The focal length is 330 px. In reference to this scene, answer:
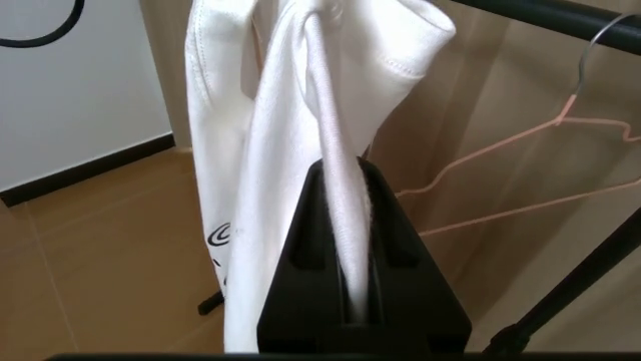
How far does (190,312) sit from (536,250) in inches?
42.01

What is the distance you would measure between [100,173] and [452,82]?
162.5cm

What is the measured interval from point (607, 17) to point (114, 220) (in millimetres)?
1600

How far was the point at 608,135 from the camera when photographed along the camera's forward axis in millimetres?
427

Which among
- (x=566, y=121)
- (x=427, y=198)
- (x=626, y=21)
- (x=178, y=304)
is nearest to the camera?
(x=626, y=21)

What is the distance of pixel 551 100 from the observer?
0.453 meters

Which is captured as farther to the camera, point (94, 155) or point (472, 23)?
point (94, 155)

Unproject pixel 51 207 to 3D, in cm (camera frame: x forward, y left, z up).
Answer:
(138.8, 115.2, -11.6)

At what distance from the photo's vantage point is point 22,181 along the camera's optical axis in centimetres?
134.0

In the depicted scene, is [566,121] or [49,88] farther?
[49,88]

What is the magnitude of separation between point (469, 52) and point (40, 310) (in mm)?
1455

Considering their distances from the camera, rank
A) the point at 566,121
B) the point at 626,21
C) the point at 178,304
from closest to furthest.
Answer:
the point at 626,21, the point at 566,121, the point at 178,304

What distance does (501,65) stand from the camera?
1.562 ft

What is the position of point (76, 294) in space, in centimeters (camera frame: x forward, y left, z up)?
(112.6, 84.6, -40.4)

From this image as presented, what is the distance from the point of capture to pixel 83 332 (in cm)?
103.8

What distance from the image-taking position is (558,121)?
46.1cm

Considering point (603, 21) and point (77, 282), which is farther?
point (77, 282)

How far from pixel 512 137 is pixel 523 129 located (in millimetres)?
21

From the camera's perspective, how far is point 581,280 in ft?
1.046

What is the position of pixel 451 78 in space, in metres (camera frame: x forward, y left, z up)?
(0.536, -0.230, 0.172)

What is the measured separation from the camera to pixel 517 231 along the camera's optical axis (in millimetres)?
590

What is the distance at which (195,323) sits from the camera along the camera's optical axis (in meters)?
1.106

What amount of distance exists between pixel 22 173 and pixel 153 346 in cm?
94.4
